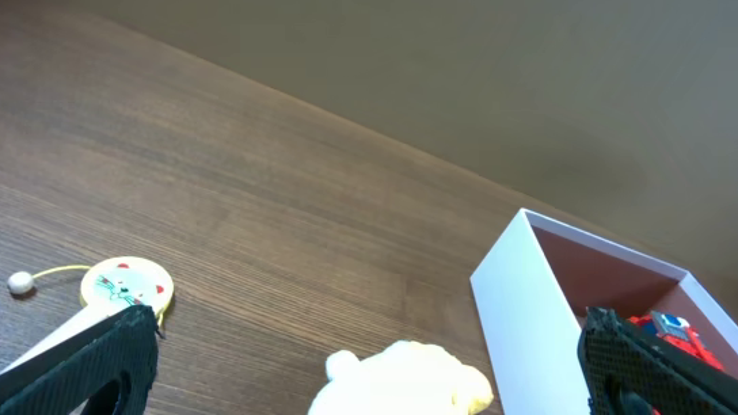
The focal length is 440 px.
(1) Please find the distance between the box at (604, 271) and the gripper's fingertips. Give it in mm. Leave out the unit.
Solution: 391
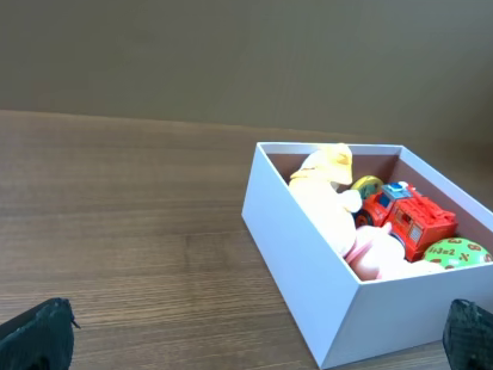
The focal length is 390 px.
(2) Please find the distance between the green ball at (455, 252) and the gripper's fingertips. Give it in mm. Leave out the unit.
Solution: 293
